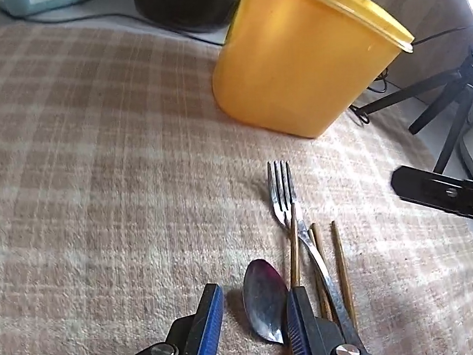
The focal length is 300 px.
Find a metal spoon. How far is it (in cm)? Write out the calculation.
Pixel: (264, 301)
Edges: (261, 337), (267, 261)
Apparent span = sqrt((267 - 261)^2 + (337 - 261)^2) = 76 px
True span: about 4.5 cm
Distance = focal length * true span / apparent span = 300 * 4.5 / 76 = 17.8 cm
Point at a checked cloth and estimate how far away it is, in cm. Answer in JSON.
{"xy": [56, 163], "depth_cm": 16.5}
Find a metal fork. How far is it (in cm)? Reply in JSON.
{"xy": [282, 195], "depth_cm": 22.9}
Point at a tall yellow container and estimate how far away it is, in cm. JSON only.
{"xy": [296, 50], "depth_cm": 19.5}
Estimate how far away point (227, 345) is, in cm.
15.7
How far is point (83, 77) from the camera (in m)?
0.21
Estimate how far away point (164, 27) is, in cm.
30.7
